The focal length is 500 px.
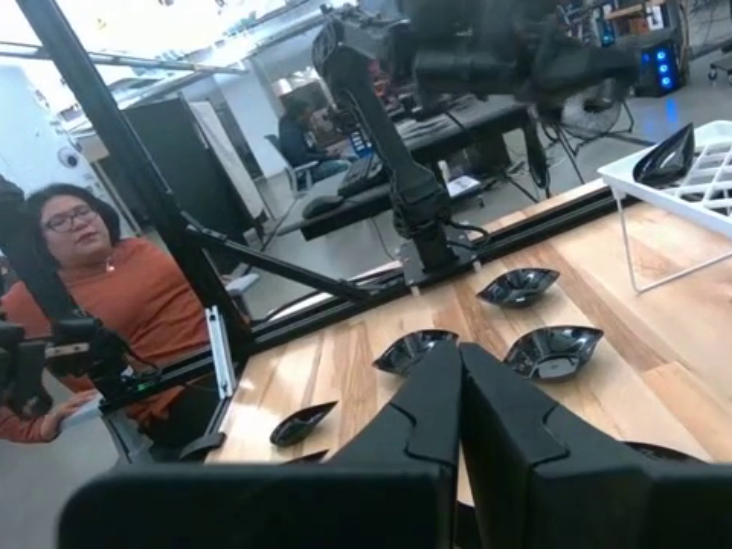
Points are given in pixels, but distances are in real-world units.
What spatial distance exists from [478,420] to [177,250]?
0.771 metres

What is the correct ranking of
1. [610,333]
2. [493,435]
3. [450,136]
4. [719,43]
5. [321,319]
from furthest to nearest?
[719,43], [450,136], [321,319], [610,333], [493,435]

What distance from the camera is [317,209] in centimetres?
142.7

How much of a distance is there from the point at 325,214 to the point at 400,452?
1.352 meters

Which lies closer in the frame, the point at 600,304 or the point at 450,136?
the point at 600,304

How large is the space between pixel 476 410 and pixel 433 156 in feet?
4.518

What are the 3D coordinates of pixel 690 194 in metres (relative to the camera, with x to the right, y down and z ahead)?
(0.287, -0.071, 0.411)

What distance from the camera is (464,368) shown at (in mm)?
89

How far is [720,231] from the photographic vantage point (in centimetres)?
33.3

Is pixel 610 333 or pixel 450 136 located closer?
pixel 610 333

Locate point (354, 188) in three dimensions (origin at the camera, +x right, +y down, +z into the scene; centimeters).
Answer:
(-2.8, -23.8, 138.2)

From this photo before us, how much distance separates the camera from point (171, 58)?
4779mm

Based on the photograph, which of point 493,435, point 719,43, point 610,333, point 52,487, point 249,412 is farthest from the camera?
point 719,43

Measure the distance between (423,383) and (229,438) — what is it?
2.158ft

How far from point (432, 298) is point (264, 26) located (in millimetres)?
4762

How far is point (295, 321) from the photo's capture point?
93.0 centimetres

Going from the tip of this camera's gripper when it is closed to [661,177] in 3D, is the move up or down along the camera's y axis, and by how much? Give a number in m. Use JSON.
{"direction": "up", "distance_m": 0.107}

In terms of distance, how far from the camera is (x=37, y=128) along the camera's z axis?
4084 mm

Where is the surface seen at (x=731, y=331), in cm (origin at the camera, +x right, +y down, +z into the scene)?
(33.8, 5.3, 42.5)

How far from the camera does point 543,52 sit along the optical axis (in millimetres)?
425

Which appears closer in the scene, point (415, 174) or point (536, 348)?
point (536, 348)

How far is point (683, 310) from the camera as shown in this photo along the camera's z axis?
0.489 m

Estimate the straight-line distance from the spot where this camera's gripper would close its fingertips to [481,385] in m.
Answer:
0.026

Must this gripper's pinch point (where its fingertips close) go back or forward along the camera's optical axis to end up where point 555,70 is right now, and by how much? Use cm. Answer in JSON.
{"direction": "forward", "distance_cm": 31.9}

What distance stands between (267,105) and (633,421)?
16.540 ft

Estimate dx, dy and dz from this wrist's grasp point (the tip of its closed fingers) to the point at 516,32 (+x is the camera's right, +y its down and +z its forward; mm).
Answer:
(113, -234, 320)

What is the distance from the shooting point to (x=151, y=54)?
475.2cm
